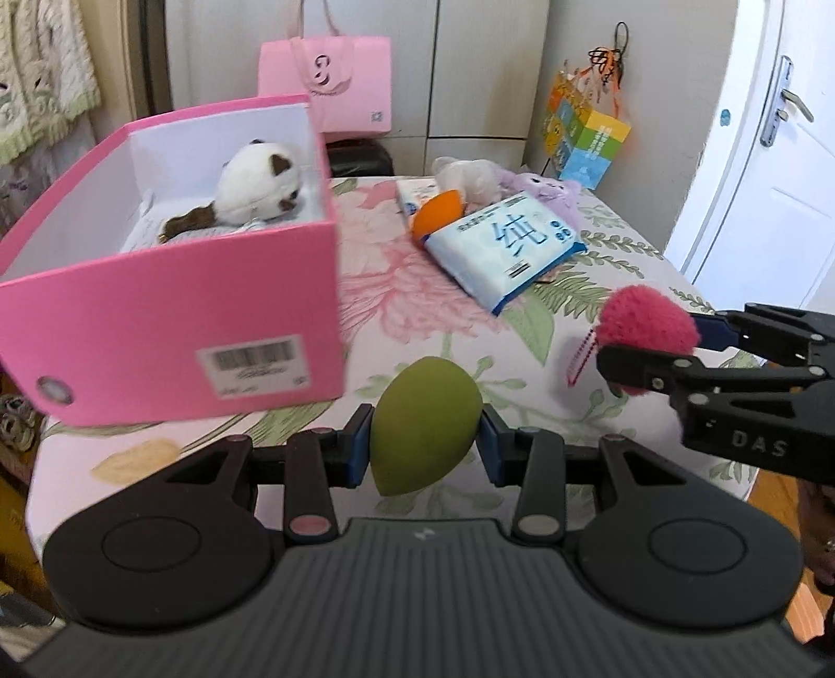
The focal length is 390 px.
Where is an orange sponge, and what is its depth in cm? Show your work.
Location: (436, 213)
Endpoints: (410, 233), (461, 197)
Apparent size = √((461 − 410)² + (233 − 197)²) = 62 px
Physical size ≈ 5.2 cm
Distance from the camera = focal length × physical size / apparent size = 390 × 5.2 / 62 = 32.7 cm
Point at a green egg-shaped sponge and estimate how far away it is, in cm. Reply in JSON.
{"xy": [424, 425], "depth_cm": 12.5}
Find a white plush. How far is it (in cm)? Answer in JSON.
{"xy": [465, 174], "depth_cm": 35.3}
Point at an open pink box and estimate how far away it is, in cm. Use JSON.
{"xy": [173, 291], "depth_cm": 12.9}
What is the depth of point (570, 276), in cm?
32.1
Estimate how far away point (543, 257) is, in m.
0.290
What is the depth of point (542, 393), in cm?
22.7
